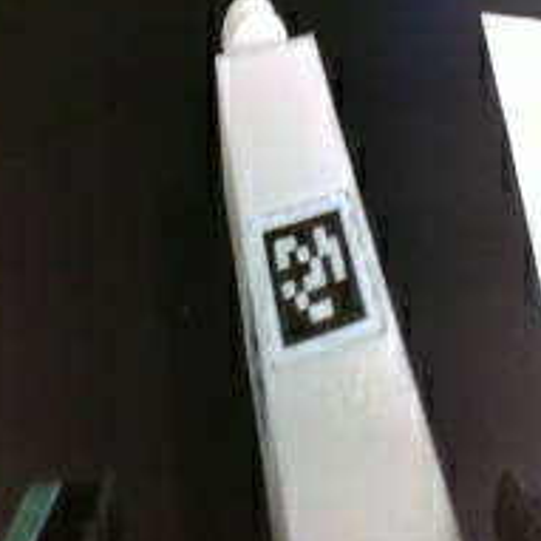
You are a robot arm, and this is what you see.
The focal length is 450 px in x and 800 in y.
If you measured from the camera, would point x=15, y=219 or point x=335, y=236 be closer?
Point x=335, y=236.
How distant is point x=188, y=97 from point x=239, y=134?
5.8 centimetres.
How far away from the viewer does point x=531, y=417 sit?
12.3 centimetres.
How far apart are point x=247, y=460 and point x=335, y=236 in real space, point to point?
4.1 centimetres.
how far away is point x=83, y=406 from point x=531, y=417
12.4 centimetres.
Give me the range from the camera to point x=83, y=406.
12.5 centimetres.
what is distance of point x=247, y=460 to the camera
11.9 centimetres.
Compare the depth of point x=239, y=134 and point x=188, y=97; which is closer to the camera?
Point x=239, y=134.
